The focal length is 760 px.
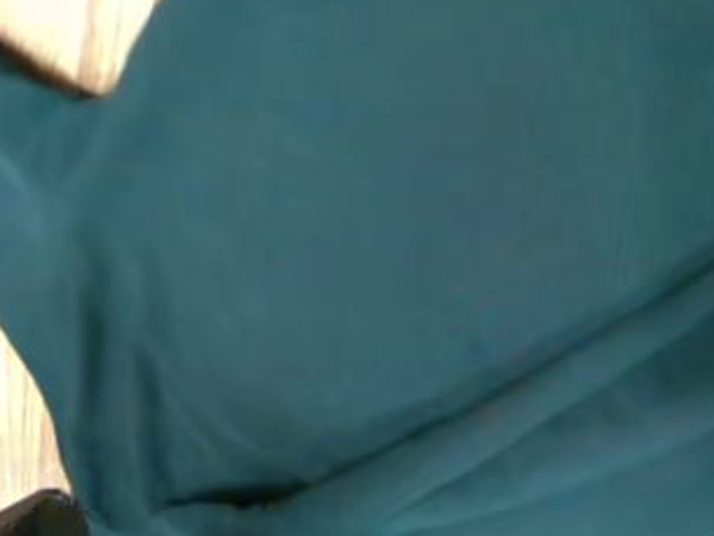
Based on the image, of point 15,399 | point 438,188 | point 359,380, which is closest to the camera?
point 438,188

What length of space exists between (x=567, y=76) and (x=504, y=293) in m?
0.077

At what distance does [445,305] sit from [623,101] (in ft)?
0.324

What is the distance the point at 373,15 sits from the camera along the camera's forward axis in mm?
239

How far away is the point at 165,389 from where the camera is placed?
406 mm

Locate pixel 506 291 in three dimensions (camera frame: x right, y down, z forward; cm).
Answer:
(5.0, 0.8, 25.0)

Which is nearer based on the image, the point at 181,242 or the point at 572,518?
the point at 572,518

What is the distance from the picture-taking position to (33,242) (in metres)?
0.422

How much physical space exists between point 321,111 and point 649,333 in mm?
133

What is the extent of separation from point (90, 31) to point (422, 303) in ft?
0.600

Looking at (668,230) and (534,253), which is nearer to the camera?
(668,230)

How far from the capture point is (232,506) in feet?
1.299

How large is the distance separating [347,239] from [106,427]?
24.4cm

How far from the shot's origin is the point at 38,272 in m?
0.431

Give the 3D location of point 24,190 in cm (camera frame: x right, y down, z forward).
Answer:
(-16.6, -3.9, 40.2)

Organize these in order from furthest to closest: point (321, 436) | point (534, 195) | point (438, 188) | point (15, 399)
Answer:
point (15, 399), point (321, 436), point (438, 188), point (534, 195)

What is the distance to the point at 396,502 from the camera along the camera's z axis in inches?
12.12

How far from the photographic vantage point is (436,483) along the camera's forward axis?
0.964 ft

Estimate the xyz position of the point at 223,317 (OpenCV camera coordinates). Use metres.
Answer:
(-0.058, 0.022, 0.350)

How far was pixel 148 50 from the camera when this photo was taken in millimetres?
309

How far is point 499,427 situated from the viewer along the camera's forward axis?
0.888 ft

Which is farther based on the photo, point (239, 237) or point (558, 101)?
point (239, 237)

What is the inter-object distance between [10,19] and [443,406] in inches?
10.28
